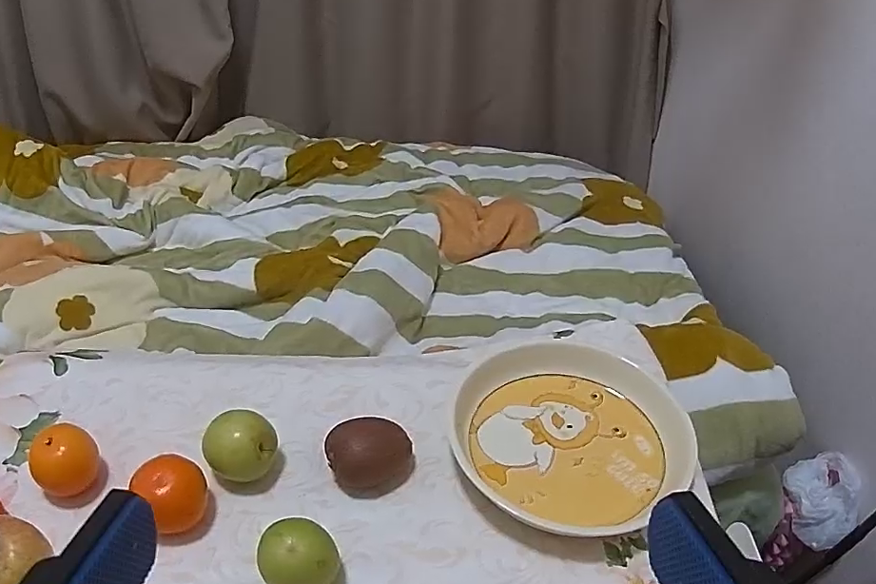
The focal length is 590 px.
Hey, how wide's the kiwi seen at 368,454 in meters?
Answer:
0.063 m
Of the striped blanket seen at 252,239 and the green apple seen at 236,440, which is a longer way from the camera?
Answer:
the striped blanket
